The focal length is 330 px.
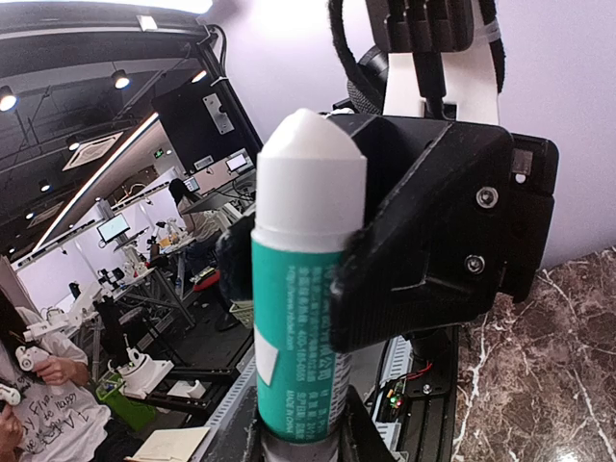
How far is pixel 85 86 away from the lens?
316.0cm

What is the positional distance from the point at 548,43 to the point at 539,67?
0.051m

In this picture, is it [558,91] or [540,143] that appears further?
[558,91]

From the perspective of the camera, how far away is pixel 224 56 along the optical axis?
63.7 centimetres

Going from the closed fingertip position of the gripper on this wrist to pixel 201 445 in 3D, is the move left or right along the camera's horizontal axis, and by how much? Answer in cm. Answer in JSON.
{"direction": "left", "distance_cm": 18.5}

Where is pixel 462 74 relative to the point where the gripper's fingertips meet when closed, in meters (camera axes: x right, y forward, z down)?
(0.062, 0.012, -0.112)

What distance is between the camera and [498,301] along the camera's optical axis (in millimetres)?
534

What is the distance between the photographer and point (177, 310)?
338.2 cm

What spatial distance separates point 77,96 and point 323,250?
4.530 meters

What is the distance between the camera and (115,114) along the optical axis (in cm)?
406.8

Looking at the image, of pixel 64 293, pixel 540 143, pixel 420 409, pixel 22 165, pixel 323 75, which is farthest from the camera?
pixel 22 165

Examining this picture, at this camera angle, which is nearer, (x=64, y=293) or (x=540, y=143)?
(x=540, y=143)

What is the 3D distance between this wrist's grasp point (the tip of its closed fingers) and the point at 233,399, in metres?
0.650

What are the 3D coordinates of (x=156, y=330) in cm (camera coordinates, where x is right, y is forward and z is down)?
(-137.0, 287.9, 94.8)

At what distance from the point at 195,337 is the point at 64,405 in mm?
2411

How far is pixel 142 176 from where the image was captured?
4647 mm

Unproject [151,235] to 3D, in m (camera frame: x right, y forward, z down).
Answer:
(-1.646, 3.444, 0.038)

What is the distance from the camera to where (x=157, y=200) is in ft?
11.975

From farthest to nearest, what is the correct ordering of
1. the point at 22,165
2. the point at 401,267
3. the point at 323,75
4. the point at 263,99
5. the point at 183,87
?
the point at 22,165 > the point at 183,87 > the point at 263,99 > the point at 323,75 > the point at 401,267

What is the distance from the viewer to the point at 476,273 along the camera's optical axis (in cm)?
9.3

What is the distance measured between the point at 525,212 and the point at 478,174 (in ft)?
0.124

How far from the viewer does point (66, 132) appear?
143.07 inches

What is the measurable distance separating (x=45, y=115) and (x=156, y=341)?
3.042 metres

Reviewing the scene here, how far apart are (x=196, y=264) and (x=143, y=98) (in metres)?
2.639

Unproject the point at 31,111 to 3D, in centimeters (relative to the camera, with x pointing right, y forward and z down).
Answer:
(-315.2, 281.8, -142.1)

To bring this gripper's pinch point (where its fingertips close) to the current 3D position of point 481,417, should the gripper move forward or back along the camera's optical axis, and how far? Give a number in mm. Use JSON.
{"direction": "forward", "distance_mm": 255}

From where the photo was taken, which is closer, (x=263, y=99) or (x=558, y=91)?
(x=558, y=91)
